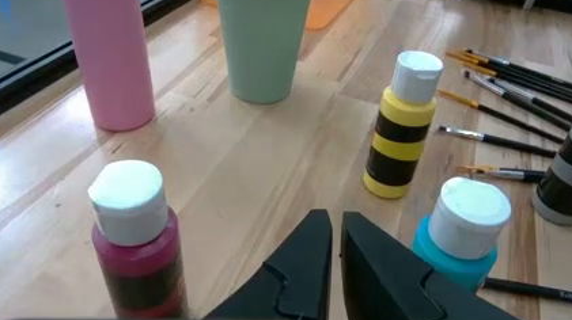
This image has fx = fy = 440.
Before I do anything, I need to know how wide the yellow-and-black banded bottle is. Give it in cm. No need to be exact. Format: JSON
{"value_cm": 3}

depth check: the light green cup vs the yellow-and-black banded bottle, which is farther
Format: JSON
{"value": "light green cup"}

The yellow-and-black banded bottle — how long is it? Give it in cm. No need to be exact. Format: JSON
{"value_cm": 10}

